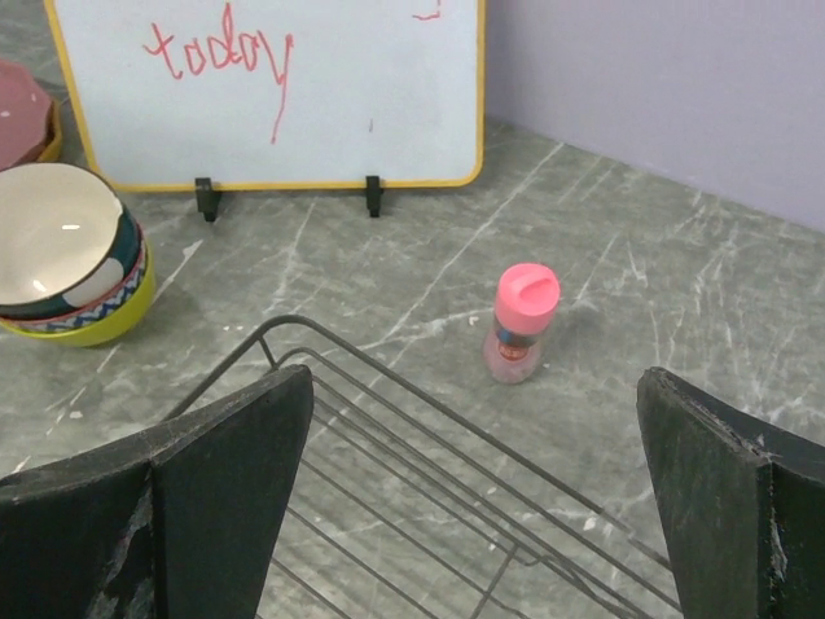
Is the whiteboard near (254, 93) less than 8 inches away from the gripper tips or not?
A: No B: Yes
A

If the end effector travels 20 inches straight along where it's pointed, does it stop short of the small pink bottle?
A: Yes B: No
B

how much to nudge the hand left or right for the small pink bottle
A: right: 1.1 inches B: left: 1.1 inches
A

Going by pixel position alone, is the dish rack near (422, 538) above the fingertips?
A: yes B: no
B

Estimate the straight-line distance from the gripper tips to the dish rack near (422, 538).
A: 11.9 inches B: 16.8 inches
A

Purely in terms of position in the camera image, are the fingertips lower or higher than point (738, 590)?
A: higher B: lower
A

